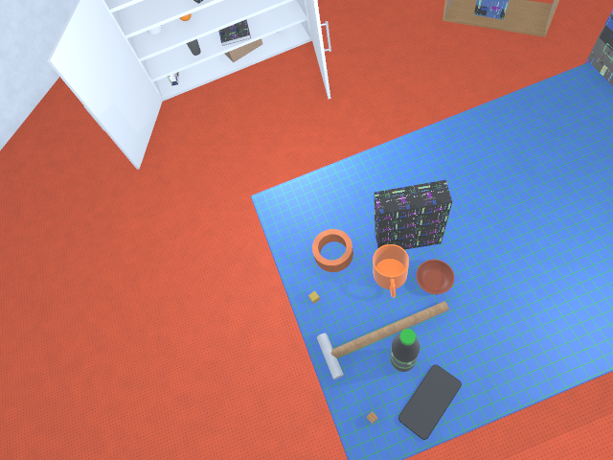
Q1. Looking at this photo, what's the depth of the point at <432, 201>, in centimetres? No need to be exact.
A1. Roughly 105 centimetres.

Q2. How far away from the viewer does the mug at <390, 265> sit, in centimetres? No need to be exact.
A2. Roughly 124 centimetres.

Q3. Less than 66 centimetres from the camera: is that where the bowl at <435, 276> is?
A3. No.

